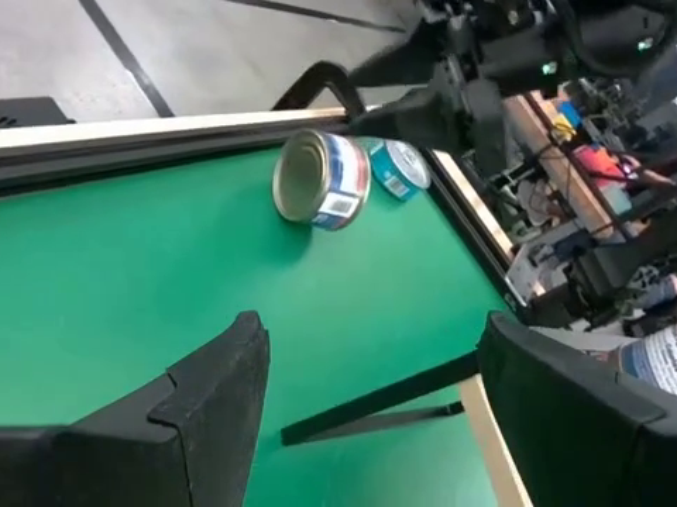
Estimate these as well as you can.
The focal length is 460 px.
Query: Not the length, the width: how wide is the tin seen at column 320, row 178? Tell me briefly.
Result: Maybe 86 millimeters.
